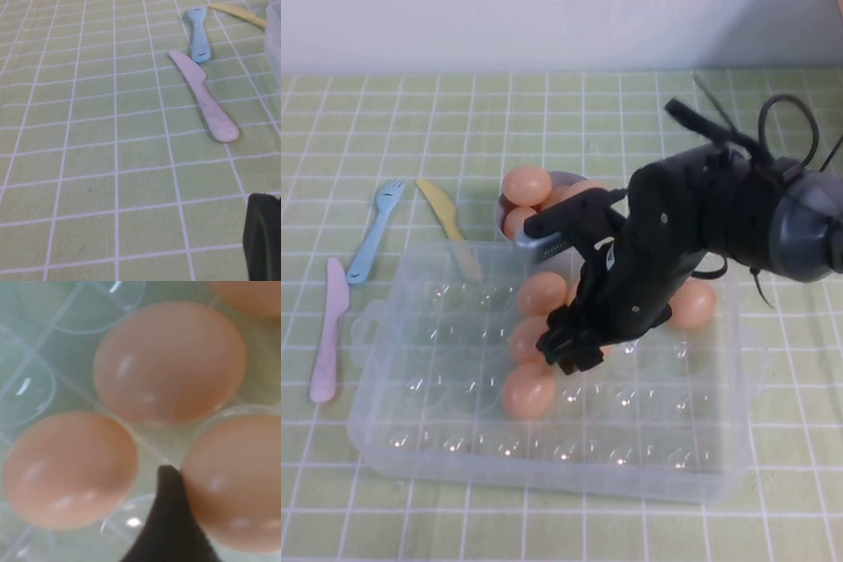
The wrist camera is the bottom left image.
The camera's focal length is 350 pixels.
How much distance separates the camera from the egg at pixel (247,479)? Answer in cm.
approx. 10.5 cm
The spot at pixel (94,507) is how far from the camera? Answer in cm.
approx. 12.6 cm
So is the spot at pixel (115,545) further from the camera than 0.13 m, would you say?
yes
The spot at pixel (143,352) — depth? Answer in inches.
approx. 4.5 in
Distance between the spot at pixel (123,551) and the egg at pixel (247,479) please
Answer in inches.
approx. 2.1 in
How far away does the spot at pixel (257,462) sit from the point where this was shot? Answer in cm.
approx. 10.6 cm
